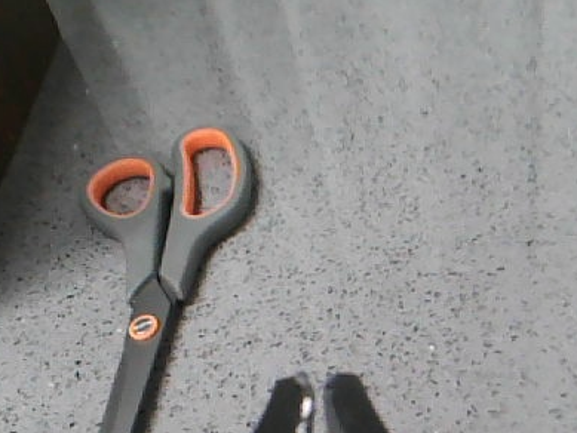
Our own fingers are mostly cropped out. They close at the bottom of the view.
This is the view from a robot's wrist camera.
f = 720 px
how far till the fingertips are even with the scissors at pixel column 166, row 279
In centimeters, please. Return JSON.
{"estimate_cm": 15.6}

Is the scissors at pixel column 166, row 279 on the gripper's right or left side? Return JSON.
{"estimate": "left"}

